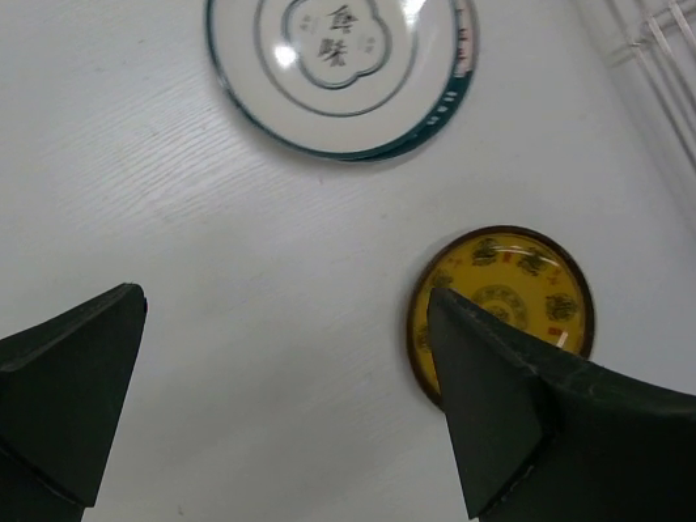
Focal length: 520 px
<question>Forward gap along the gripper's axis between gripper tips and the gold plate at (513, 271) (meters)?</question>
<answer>0.148 meters</answer>
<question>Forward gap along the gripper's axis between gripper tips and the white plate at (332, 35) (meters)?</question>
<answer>0.264 meters</answer>
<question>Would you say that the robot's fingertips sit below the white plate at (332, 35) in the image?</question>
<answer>Yes</answer>
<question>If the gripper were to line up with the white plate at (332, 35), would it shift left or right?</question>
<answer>Right</answer>
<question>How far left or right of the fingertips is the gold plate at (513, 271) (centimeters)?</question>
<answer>16.5 centimeters to the right</answer>
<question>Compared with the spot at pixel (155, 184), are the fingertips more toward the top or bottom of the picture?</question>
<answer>Bottom</answer>
